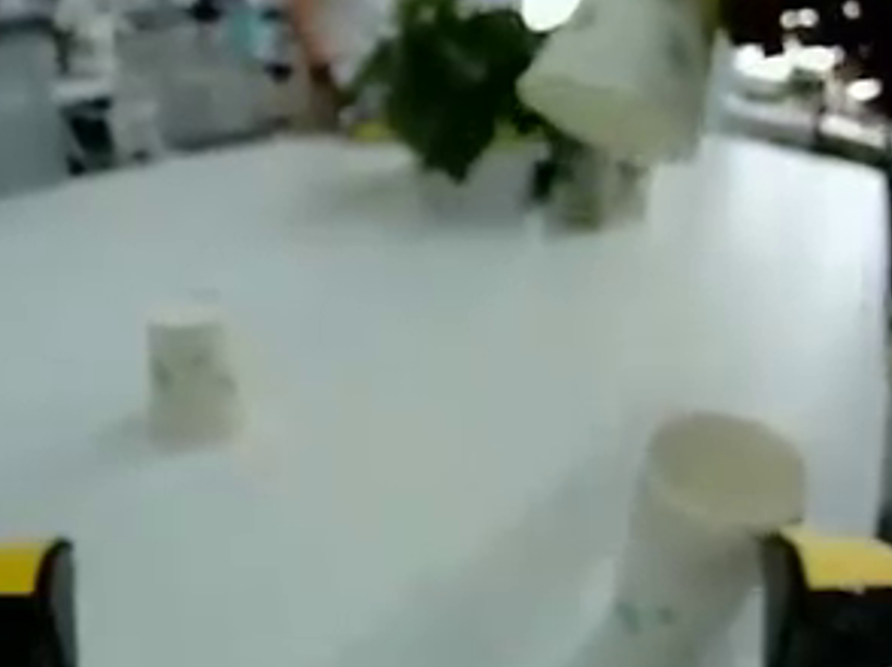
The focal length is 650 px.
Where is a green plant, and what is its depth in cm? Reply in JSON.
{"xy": [447, 71], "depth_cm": 77.0}
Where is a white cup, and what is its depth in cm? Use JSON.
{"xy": [717, 492], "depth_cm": 20.3}
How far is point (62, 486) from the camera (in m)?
0.34
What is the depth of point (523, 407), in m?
0.45
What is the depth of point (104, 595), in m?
0.27
